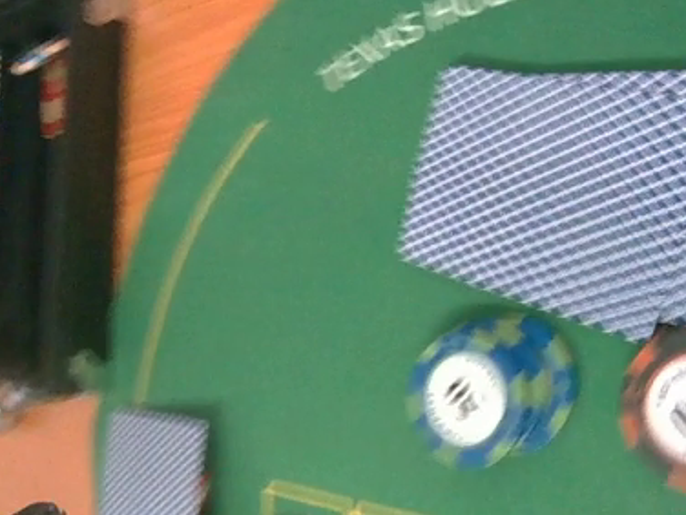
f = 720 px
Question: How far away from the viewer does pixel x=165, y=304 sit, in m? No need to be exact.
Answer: Around 0.33 m.

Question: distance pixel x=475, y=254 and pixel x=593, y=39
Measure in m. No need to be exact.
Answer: Straight line: 0.07 m.

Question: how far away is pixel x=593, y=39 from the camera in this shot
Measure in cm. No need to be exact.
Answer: 20 cm.

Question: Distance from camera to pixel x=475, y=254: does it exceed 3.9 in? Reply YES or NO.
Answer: YES

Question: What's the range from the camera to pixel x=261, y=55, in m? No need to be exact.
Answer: Close to 0.29 m.

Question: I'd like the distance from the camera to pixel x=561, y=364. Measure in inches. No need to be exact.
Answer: Maybe 8 in.

